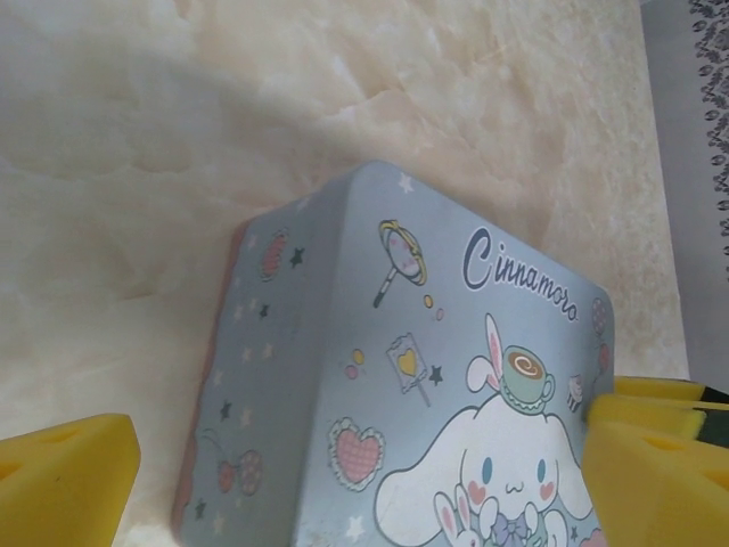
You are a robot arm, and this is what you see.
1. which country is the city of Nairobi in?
Nairobi is in Kenya.
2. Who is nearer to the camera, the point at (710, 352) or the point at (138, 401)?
point at (138, 401)
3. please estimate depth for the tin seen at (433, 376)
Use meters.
0.130
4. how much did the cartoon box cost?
I can't tell the price from the photo.
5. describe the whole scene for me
A pale blue box with cartoon bunny-like characters, hearts and stars on it sits on a cream marble-look surface. Yellow gripper fingers show at the left and right edges of the view. A grey area with a dark decorative pattern is visible at the top right.
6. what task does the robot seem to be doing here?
Grasping or moving a box
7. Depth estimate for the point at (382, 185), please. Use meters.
0.124
